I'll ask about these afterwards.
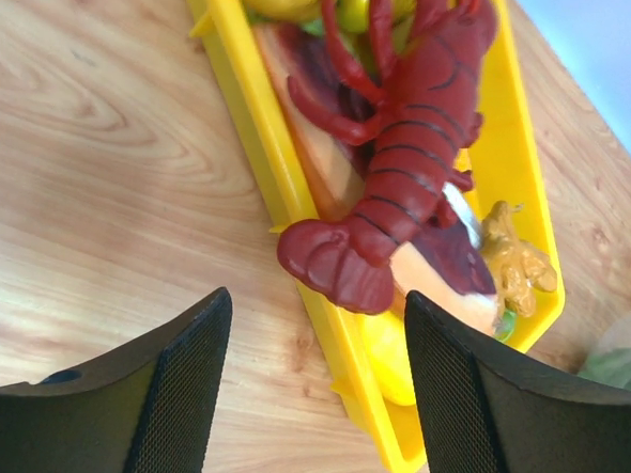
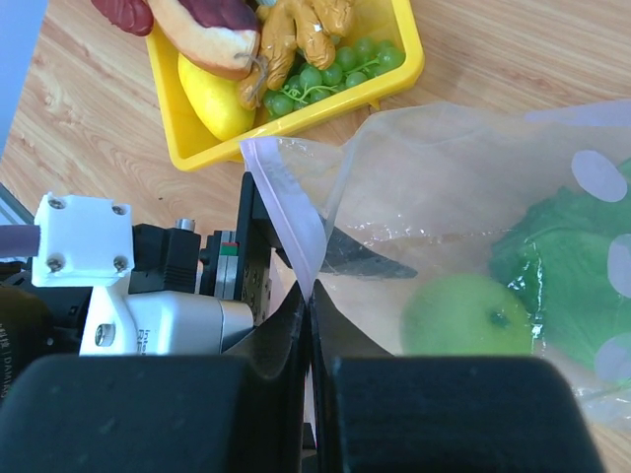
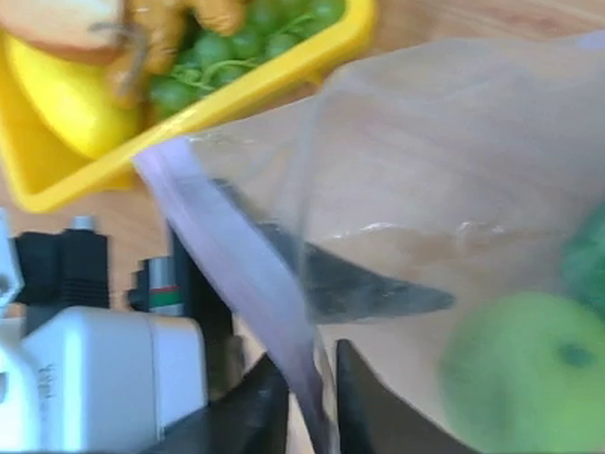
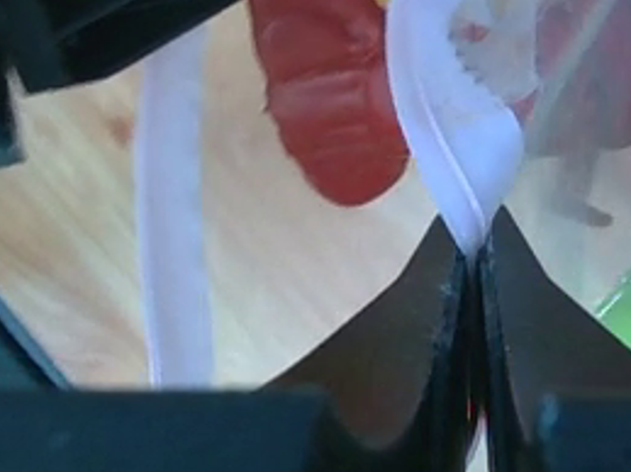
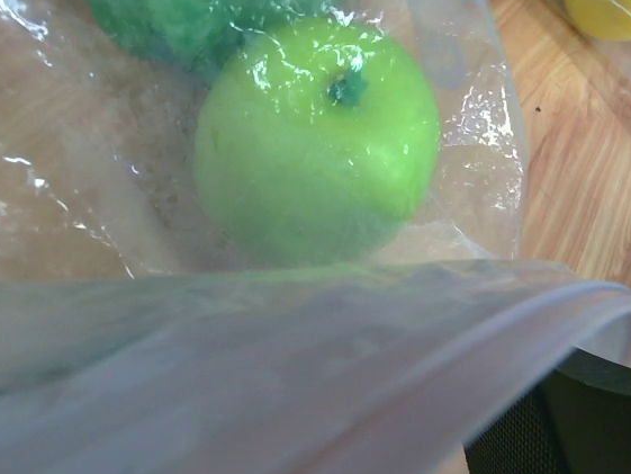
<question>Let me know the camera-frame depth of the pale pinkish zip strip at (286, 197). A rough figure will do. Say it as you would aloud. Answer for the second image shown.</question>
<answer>six inches</answer>
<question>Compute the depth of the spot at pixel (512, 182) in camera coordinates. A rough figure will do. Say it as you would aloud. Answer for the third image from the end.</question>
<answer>eleven inches</answer>
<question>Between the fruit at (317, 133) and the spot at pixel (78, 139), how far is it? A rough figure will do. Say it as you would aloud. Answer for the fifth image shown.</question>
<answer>four inches</answer>
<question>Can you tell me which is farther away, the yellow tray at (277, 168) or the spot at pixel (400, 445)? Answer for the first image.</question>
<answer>the spot at pixel (400, 445)</answer>
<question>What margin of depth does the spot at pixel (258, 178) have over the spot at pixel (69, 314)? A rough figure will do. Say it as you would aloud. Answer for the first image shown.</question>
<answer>two inches</answer>
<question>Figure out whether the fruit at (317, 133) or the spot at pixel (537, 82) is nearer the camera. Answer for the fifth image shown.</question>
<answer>the fruit at (317, 133)</answer>
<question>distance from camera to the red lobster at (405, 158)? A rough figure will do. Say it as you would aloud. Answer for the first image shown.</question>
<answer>eight inches</answer>
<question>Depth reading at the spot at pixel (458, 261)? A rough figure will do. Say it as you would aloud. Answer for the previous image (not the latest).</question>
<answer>five inches</answer>
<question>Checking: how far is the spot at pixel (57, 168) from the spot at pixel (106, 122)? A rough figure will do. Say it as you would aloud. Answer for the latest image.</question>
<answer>one inch</answer>
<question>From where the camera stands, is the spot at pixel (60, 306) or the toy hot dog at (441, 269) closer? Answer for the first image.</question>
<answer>the spot at pixel (60, 306)</answer>
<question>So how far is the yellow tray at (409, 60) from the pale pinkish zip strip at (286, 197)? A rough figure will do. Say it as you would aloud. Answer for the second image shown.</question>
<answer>seven inches</answer>
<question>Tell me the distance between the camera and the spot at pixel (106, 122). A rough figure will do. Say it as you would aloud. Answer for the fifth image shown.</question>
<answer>six inches</answer>
